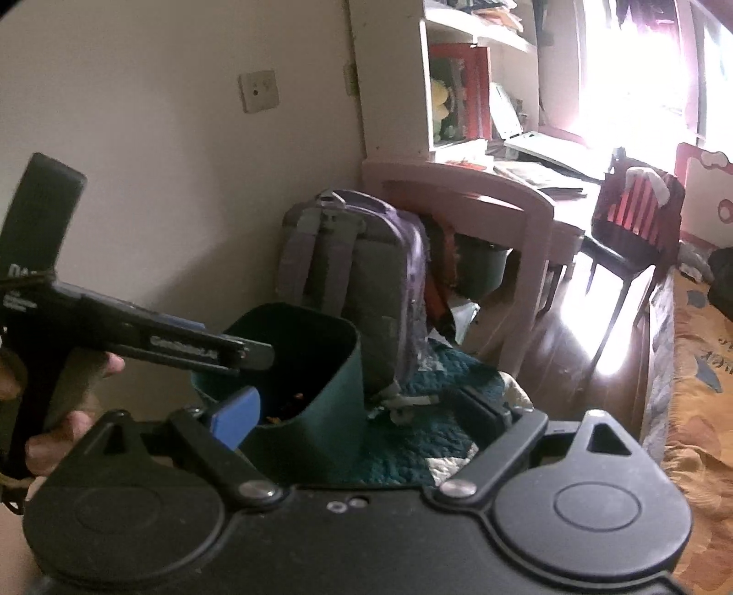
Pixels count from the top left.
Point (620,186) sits 1.138 meters from the camera.
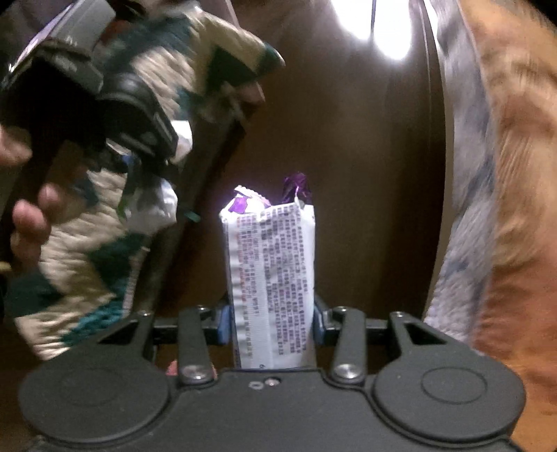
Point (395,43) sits 0.697 meters from the camera.
